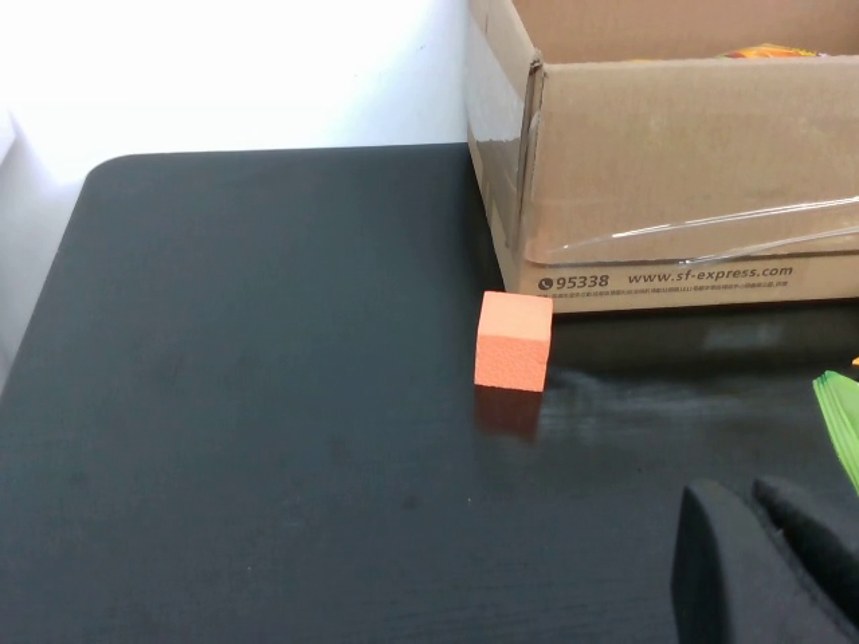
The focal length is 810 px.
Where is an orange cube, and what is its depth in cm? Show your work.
Location: (514, 338)
Edges: (508, 388), (518, 293)
Span in pixels = √((518 - 508)² + (388 - 293)²) = 96 px
Physical span ≈ 5.2 cm
Depth = focal length · physical span / span in pixels = 810 · 5.2 / 96 = 43.9 cm
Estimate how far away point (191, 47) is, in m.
0.576
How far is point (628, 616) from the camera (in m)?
0.335
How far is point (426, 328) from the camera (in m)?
0.472
